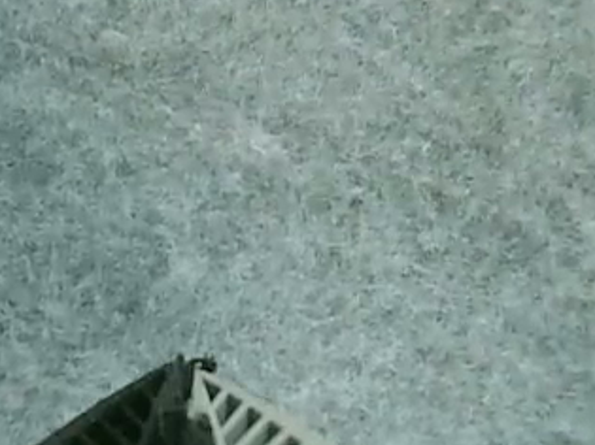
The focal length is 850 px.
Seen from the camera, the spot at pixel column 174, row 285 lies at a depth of 6.9 inches.
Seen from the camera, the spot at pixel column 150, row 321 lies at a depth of 6.8 inches.
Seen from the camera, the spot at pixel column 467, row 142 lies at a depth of 7.4 inches.
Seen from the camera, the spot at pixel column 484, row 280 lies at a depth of 7.1 inches.
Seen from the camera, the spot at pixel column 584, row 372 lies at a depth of 6.9 inches.
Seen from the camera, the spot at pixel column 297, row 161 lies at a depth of 7.2 inches.
